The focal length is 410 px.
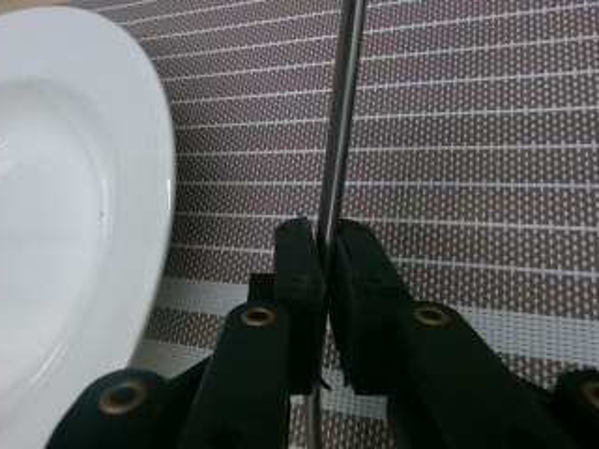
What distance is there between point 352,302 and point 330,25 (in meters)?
0.13

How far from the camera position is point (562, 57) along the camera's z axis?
5.19 inches

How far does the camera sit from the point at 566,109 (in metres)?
0.13

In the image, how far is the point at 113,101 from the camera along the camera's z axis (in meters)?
0.14

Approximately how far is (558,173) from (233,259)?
105 mm

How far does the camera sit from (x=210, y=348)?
13.4cm

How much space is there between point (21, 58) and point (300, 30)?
0.12 metres

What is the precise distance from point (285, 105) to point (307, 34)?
34mm

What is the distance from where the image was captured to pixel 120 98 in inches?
5.53

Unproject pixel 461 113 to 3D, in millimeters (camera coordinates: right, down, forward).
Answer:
(53, -37, 136)

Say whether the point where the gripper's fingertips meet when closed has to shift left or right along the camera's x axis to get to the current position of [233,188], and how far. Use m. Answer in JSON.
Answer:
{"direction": "left", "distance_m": 0.030}

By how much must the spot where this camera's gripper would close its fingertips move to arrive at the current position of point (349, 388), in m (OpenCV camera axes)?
(0.009, 0.039, 0.000)

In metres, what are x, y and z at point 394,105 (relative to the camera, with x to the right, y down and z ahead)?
(0.033, -0.042, 0.144)

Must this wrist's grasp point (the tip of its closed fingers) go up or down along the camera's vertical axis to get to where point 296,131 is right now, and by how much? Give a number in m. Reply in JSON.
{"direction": "up", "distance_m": 0.041}

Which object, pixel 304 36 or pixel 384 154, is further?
pixel 304 36

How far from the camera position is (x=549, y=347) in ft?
0.36

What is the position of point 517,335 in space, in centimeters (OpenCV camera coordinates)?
(5.9, 3.0, 11.1)

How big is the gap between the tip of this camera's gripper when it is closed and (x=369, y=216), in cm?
3.0

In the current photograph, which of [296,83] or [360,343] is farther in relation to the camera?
[296,83]

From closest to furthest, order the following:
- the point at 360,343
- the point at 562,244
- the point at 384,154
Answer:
the point at 360,343, the point at 562,244, the point at 384,154

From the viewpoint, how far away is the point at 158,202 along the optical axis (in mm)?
116

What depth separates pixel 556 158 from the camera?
0.12 meters

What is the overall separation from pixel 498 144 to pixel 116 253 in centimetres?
12.3

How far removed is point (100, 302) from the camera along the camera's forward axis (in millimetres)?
120

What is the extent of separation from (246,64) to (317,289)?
0.416 ft

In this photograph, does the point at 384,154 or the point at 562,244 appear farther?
the point at 384,154

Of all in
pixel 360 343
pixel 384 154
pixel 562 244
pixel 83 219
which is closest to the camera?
pixel 360 343
